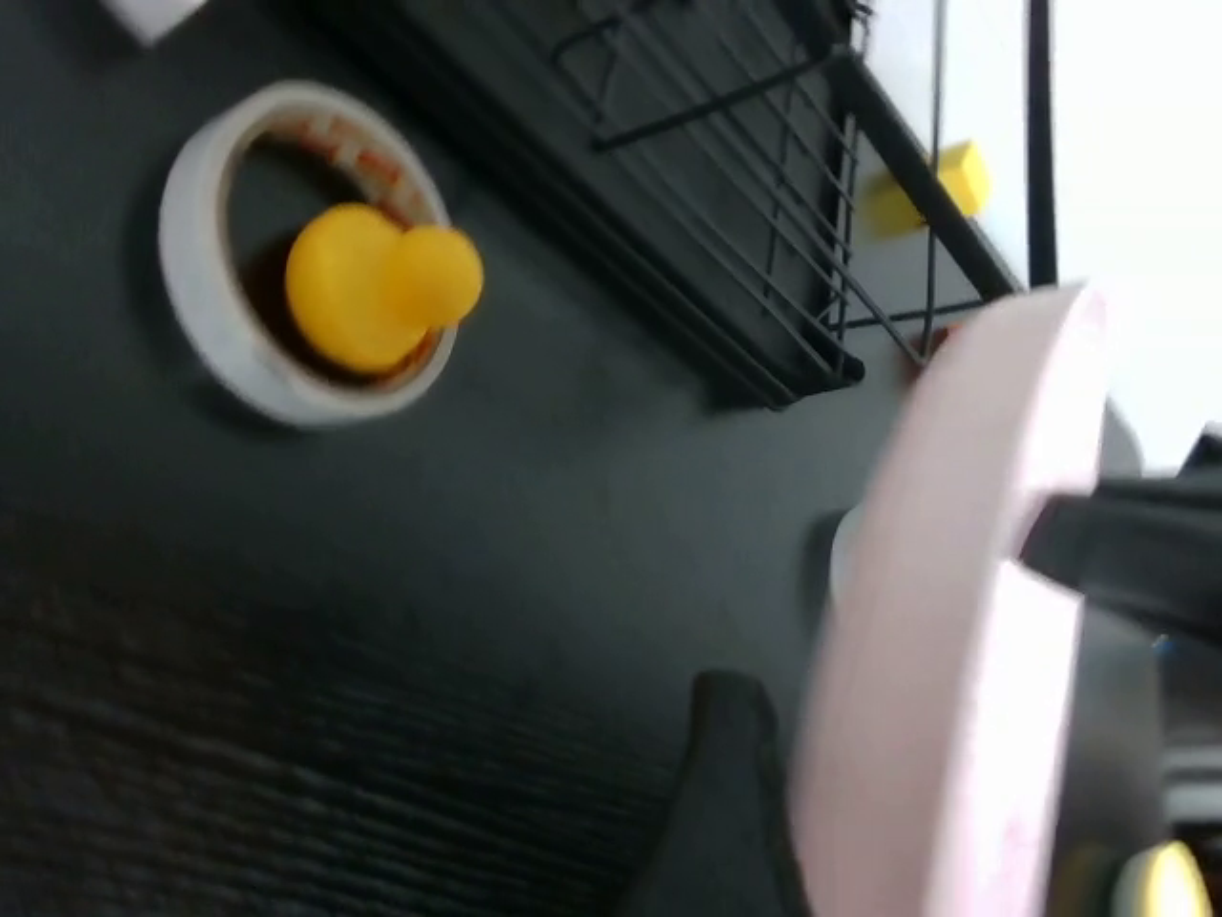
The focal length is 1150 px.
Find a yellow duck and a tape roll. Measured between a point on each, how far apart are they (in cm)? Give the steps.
Yellow duck: pixel (371, 285), depth: about 33.2 cm
Tape roll: pixel (319, 119), depth: about 34.0 cm
Gap across the image: about 5.3 cm
Depth gap = 34.0 - 33.2 = 0.8 cm
Distance = sqrt(gap across the image^2 + depth gap^2) = sqrt(5.3^2 + 0.8^2) = 5.4 cm
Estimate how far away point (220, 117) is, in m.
0.318
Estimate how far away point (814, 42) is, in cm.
37.0
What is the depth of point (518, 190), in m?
0.429
